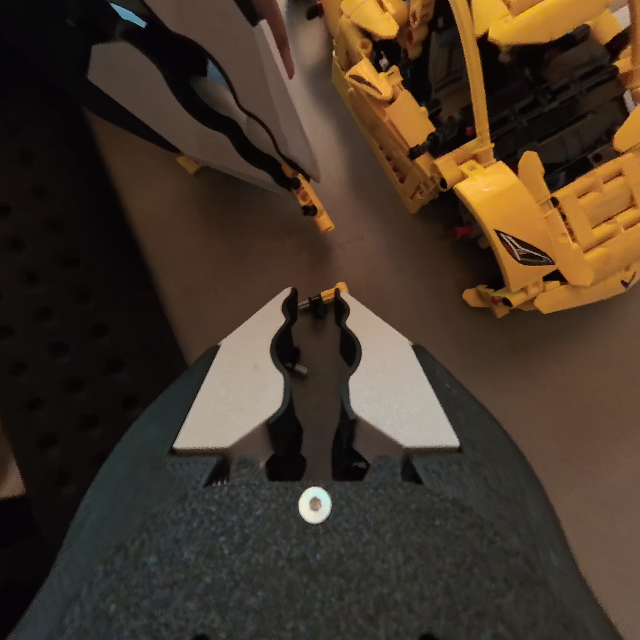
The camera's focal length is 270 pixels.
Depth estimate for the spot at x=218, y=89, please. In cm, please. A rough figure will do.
Approximately 15 cm.
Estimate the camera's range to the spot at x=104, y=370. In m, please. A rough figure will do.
Close to 0.14 m.
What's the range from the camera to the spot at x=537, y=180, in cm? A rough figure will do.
It's 12 cm away.
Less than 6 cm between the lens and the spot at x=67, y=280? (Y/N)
N
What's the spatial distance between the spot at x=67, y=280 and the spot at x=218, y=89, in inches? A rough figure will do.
The distance is about 5 in.
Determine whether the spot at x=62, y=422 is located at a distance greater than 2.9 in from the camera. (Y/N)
Y
